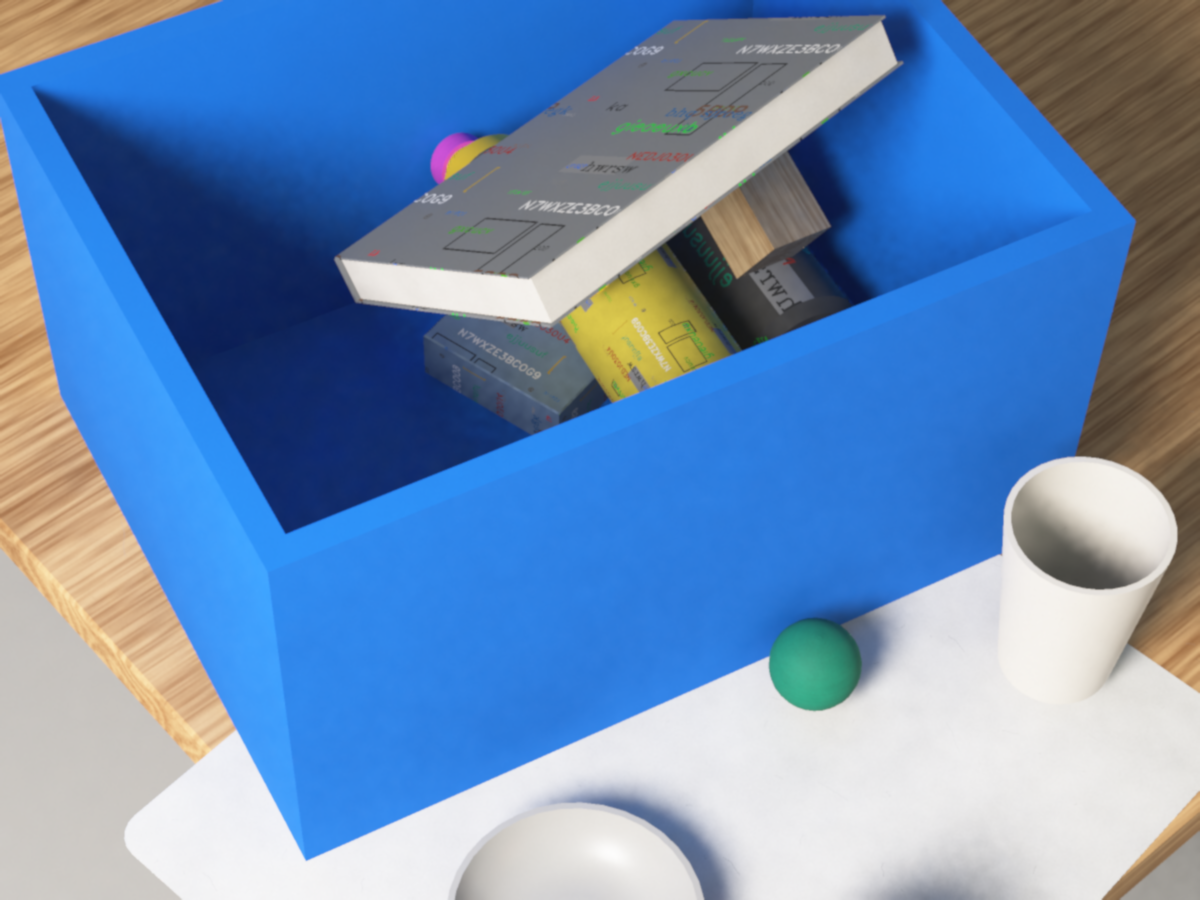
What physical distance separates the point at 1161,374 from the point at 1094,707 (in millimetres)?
211

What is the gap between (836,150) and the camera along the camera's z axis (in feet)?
4.410

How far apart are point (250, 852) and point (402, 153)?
35.5cm

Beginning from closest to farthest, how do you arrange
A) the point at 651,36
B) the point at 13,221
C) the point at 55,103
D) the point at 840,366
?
the point at 840,366, the point at 55,103, the point at 651,36, the point at 13,221

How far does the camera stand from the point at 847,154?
1334 millimetres

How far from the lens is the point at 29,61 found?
58.93 inches

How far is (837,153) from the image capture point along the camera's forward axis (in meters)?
1.344

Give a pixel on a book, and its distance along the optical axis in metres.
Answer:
[616,167], 1.147 metres

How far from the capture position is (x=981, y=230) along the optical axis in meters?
1.236

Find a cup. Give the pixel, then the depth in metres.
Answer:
(1084,548), 1.241 metres

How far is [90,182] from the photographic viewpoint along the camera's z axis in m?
1.232

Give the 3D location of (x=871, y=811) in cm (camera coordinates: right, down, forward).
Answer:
(12.2, 16.3, 120.9)

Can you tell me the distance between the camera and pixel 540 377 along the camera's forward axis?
4.329 feet

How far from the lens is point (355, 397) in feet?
4.421

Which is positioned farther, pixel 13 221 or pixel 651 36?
pixel 13 221

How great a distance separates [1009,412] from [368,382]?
1.106ft

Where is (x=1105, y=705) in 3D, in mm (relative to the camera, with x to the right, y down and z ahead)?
(235, 119, 1246)

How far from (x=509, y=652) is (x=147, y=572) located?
8.99 inches

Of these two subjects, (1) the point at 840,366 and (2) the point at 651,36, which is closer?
(1) the point at 840,366
